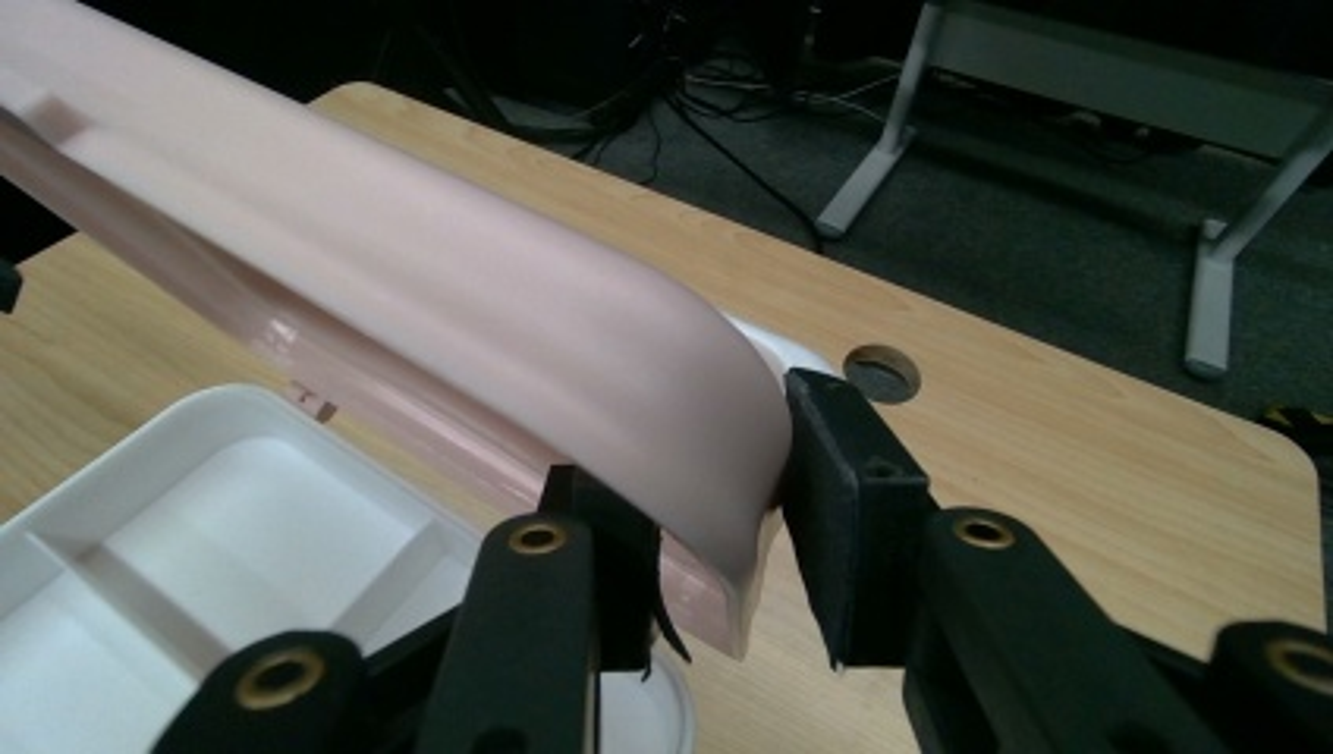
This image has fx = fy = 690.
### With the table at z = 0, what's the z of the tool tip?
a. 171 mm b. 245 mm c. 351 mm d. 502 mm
b. 245 mm

